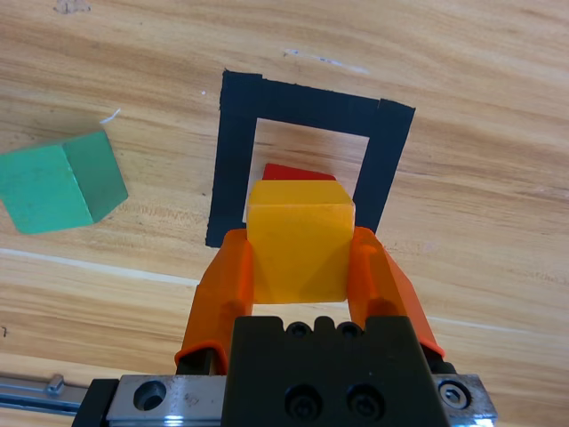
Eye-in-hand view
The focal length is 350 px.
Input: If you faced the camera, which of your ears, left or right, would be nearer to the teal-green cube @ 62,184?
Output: right
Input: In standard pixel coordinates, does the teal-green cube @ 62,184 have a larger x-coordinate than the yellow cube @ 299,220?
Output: no
